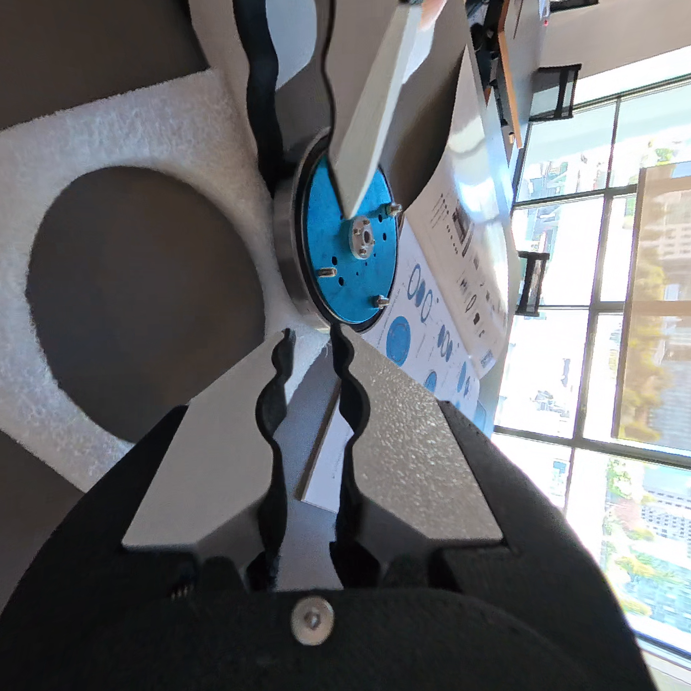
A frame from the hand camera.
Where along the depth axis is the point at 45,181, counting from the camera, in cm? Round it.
9 centimeters

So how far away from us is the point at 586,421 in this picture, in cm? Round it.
313 centimeters

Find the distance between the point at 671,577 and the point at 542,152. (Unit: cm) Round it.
416 centimeters

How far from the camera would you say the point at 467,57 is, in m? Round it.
0.36 meters

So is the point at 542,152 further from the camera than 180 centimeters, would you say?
Yes

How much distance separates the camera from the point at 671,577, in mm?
2547 millimeters

